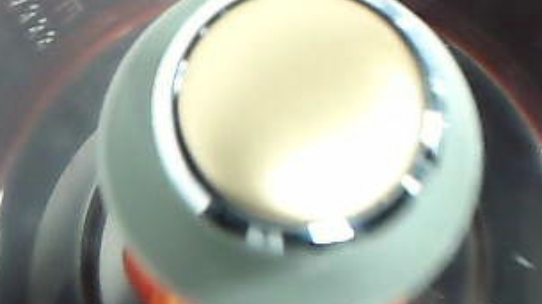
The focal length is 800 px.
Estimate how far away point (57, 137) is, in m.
0.26
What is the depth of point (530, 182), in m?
0.27
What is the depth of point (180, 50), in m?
0.13
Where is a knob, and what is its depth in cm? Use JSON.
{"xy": [292, 144], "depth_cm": 13.2}
